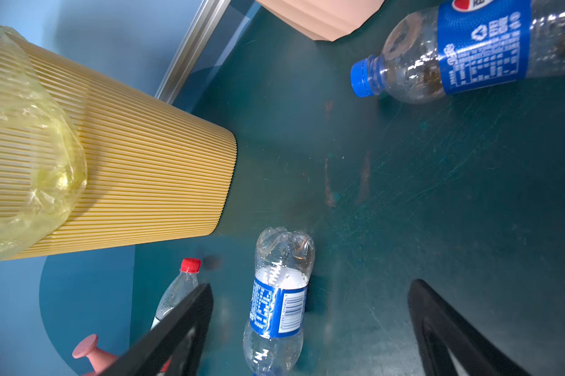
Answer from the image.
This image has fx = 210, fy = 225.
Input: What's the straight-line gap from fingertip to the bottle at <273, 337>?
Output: 14.1cm.
